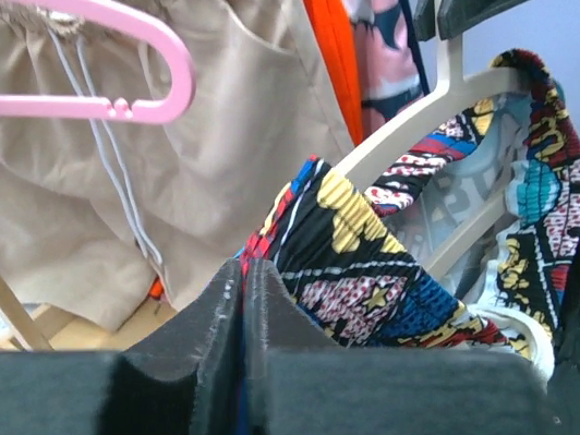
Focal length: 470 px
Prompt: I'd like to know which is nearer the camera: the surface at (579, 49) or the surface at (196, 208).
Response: surface at (196, 208)

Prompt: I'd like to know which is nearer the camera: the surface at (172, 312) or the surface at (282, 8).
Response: surface at (282, 8)

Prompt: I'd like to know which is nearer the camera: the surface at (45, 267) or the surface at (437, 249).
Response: surface at (437, 249)

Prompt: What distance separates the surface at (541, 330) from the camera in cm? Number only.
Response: 28.7

